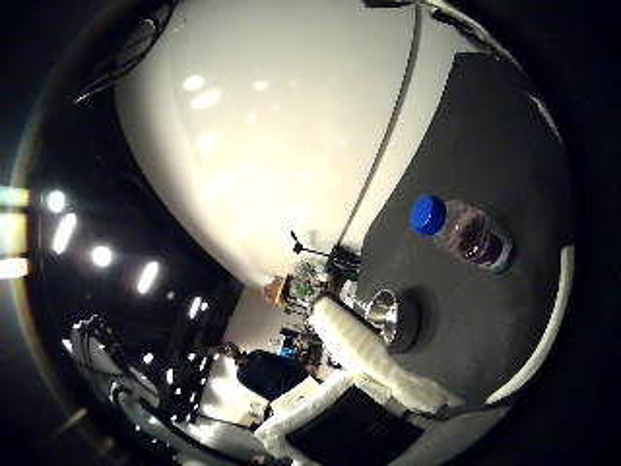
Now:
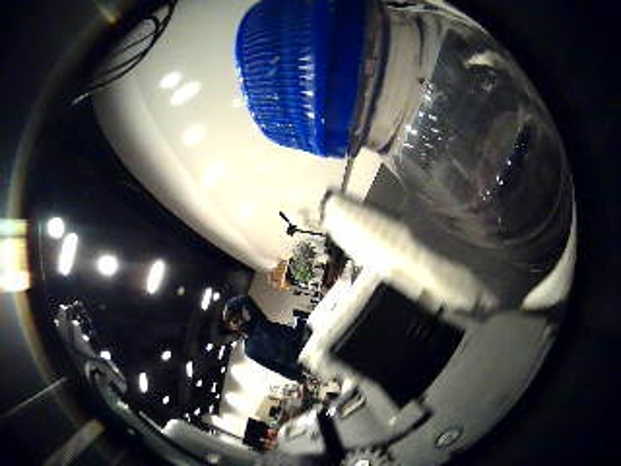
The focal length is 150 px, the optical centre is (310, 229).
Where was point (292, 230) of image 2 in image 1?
[298, 248]
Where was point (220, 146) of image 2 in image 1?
[246, 164]
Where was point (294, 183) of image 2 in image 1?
[309, 206]
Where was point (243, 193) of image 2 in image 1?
[257, 209]
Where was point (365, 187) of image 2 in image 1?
[370, 218]
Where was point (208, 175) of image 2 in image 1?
[225, 187]
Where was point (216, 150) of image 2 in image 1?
[241, 166]
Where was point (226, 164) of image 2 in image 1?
[247, 180]
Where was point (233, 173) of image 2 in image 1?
[252, 190]
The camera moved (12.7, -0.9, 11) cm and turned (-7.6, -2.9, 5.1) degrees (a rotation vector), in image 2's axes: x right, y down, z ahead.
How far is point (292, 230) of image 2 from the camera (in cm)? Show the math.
Same point in image 1: (298, 248)
Lens distortion: small
With the camera's turn undone = (298, 248) rotated by (7.6, 2.9, -5.1) degrees = (307, 229)
Shift in x = 307 − 292 = 15 px
Pixels from centre = 307 − 310 = -3 px
Depth = (focal length × move right − pixels from centre × move ahead) ÷ shift = (150 × 12.7 − (-3) × 11) ÷ 15 = (1905 − (-33)) ÷ 15 = 1938 ÷ 15 = 129.2 cm
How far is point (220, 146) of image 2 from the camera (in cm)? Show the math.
Same point in image 1: (246, 164)
Lens distortion: too large to triangulate
Estimated depth ≈ 75.9 cm
